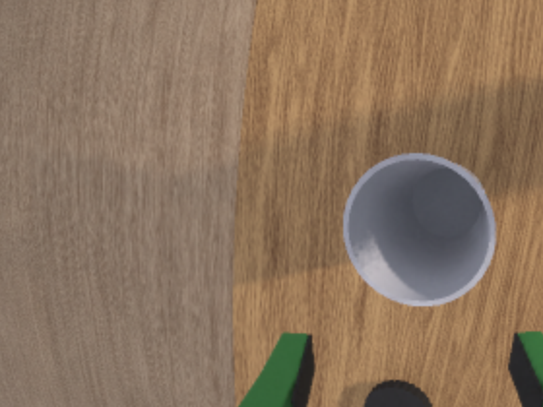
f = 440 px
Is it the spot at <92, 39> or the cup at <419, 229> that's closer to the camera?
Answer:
cup at <419, 229>
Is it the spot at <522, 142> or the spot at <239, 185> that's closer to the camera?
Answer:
spot at <522, 142>
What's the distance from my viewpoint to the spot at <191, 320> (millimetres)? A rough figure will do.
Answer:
1623
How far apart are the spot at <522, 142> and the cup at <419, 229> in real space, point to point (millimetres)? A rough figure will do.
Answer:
93
